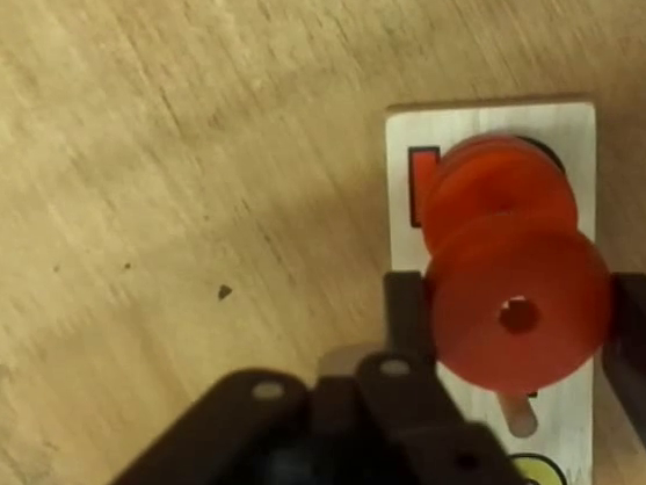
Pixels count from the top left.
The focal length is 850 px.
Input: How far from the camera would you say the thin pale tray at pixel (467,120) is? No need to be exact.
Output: Maybe 22 cm.
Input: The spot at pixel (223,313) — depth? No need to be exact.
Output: Its depth is about 24 cm.
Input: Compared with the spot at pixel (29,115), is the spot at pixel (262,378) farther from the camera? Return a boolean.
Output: False
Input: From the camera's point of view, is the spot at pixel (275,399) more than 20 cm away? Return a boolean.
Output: False
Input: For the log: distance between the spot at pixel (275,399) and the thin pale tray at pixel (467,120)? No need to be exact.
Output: About 12 cm.
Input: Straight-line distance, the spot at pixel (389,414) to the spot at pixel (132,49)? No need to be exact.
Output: About 14 cm apart.
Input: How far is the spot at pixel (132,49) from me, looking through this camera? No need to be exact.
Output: Maybe 22 cm.
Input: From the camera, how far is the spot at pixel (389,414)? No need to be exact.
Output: It's roughly 11 cm from the lens.
